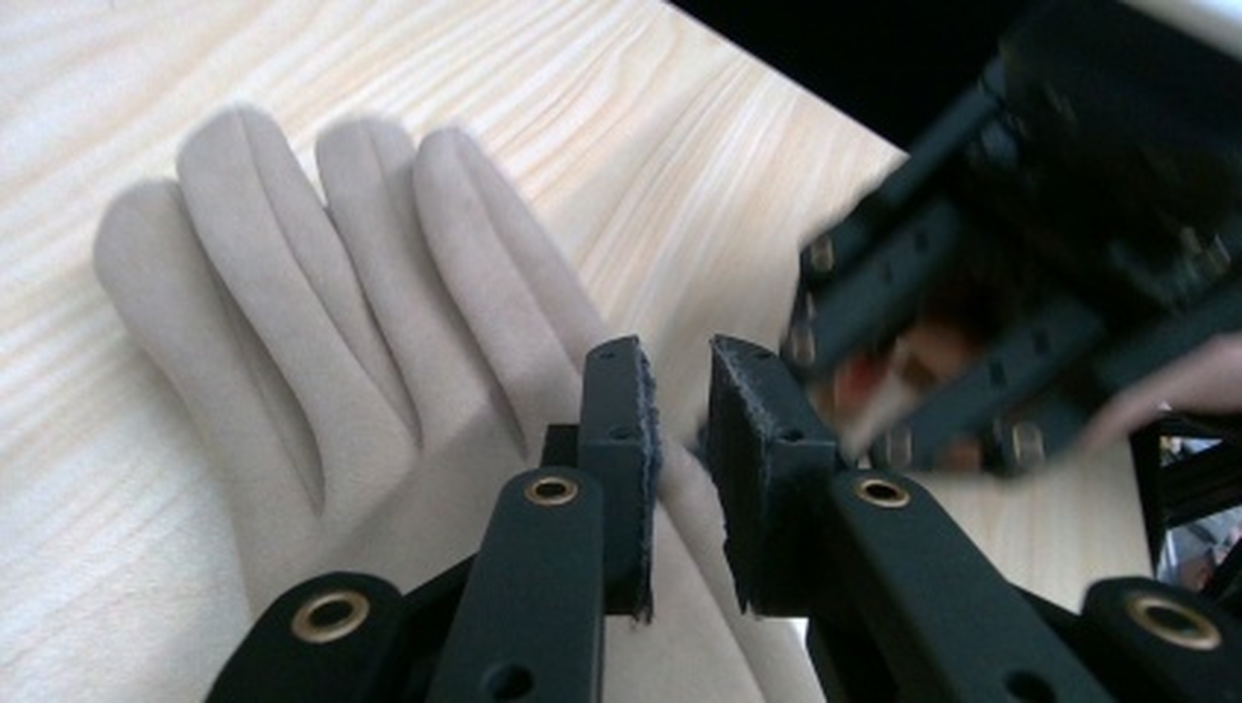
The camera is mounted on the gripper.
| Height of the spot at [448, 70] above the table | 0 centimeters |
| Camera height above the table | 15 centimeters |
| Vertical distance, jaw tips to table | 6 centimeters |
